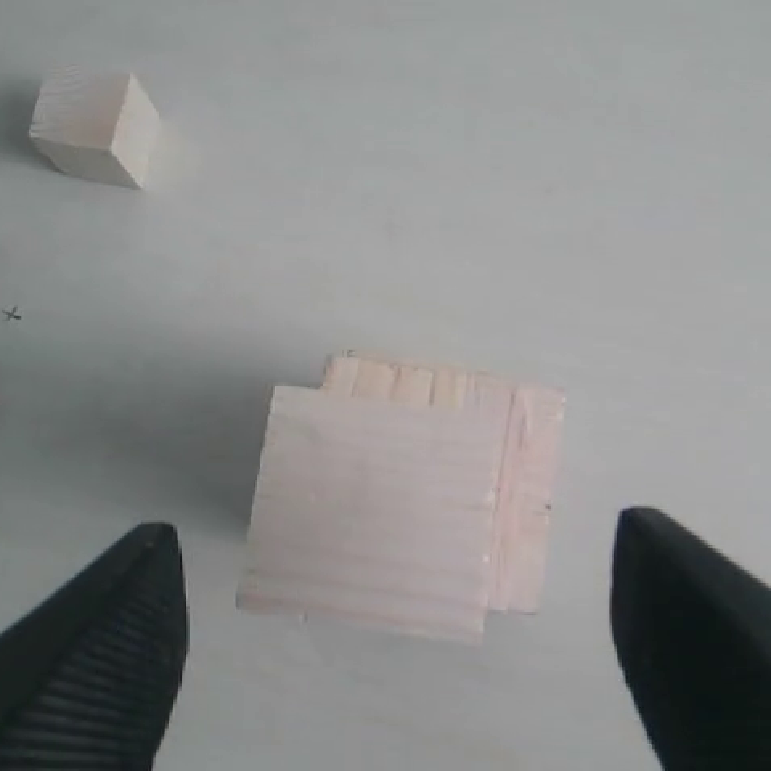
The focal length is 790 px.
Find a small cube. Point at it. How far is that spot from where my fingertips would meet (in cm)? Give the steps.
Where the fingertips would meet: at (394, 577), depth ≈ 12.0 cm
Small cube: at (95, 124), depth ≈ 35.0 cm
Ahead = object depth − fingertip depth = 35.0 − 12.0 = 23.0 cm
Right of the fingertips ≈ -12.8 cm
Down from the fingertips ≈ -13.5 cm
Straight-line distance = √(ahead² + right² + down²) = √(23.0² + (-12.8)² + (-13.5)²) = 29.6 cm
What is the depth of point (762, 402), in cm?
35.5
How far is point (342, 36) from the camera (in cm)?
40.2
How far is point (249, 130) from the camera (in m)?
0.392
